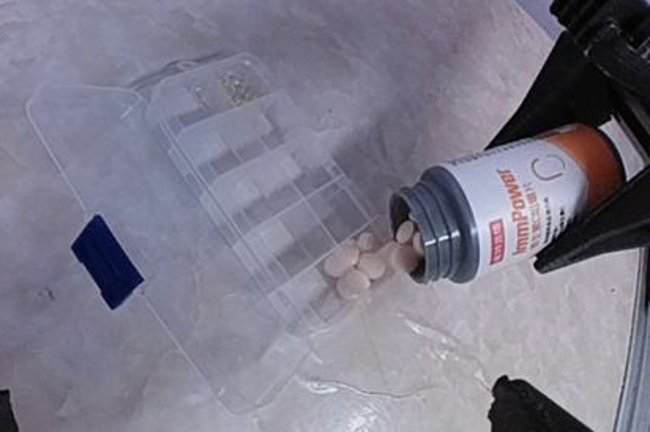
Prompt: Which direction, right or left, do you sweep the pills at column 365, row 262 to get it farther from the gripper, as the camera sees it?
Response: Right

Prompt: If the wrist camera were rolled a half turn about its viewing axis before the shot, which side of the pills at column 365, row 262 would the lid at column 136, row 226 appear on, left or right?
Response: Right

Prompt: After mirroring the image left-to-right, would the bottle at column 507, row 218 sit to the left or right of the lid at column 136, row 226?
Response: Left

